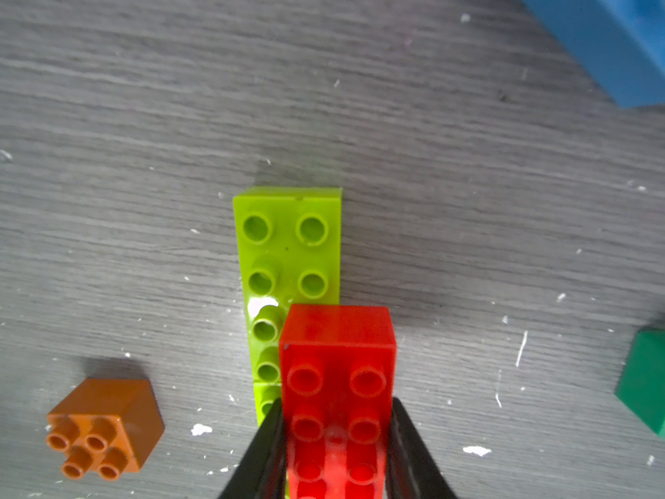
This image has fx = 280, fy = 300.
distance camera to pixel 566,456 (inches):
5.0
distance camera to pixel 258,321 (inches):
3.6
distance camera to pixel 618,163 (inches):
3.4
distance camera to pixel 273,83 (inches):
3.4
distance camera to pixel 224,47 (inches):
3.3
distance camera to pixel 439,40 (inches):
3.1
